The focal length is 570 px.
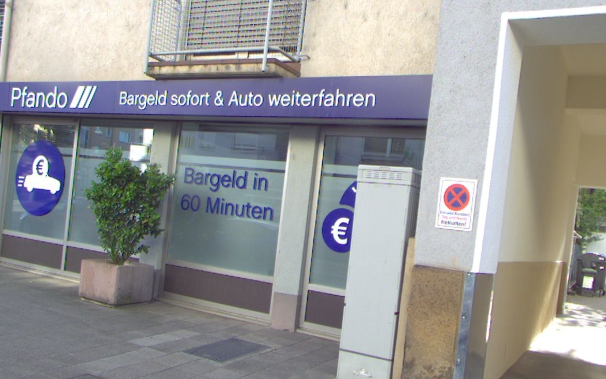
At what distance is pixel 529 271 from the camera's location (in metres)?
7.22

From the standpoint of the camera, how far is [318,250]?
6980 mm

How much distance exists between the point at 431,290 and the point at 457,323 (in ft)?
1.06

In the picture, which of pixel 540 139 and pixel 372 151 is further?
pixel 372 151

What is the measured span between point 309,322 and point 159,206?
8.47ft

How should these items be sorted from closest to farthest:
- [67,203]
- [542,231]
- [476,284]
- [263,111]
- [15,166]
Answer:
[476,284]
[263,111]
[542,231]
[67,203]
[15,166]

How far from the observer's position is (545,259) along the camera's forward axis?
350 inches

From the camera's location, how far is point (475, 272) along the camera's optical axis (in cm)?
452

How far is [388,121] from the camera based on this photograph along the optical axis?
6224 mm

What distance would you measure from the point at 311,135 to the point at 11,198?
5890 mm

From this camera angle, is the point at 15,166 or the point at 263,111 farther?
the point at 15,166

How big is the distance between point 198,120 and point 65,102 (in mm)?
2195

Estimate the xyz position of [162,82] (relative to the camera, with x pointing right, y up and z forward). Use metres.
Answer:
(-1.82, 1.32, 7.54)

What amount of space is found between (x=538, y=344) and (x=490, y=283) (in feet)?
15.7

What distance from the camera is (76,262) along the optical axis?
8.77m

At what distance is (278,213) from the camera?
715cm

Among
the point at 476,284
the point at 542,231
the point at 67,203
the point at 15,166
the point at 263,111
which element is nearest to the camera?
the point at 476,284

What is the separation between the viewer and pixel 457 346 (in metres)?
4.44

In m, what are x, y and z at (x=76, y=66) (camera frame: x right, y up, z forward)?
(-3.53, 1.82, 9.08)

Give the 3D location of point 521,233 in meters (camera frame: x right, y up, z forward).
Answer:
(2.41, -0.47, 6.26)

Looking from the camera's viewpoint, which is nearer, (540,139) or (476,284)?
(476,284)

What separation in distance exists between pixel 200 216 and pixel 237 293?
153 centimetres

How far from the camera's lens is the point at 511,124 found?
473 centimetres
